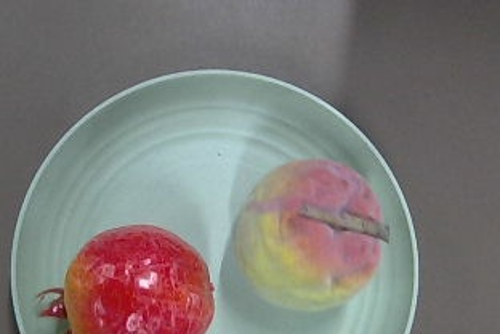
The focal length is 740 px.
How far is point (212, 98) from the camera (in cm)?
42.9
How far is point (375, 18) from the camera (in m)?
0.460
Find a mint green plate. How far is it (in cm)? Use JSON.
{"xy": [170, 154], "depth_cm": 43.4}
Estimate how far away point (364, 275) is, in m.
0.388
